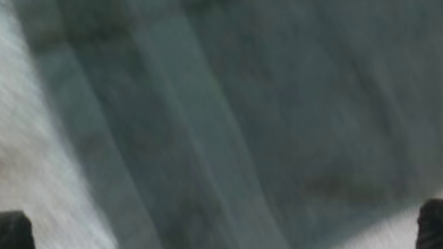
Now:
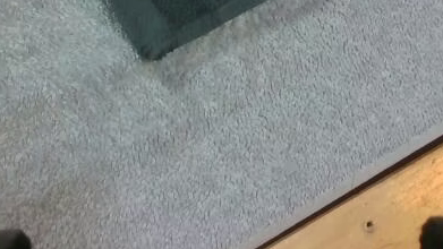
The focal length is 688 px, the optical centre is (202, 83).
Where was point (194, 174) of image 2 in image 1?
out of view
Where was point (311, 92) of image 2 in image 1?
out of view
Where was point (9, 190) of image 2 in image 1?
out of view
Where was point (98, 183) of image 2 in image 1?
out of view
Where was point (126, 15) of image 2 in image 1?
out of view
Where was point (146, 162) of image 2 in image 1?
out of view
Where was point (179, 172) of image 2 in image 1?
out of view
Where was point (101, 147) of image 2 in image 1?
out of view
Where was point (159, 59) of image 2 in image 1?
out of view
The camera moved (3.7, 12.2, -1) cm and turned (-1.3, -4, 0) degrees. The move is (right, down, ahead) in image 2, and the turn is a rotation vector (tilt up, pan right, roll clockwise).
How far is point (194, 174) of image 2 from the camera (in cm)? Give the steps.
Match in image 1: out of view, so can't triangulate
Depth by eye ≈ 32.6 cm
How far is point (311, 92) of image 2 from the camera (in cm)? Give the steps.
Match in image 1: out of view, so can't triangulate
Depth by eye ≈ 34.5 cm
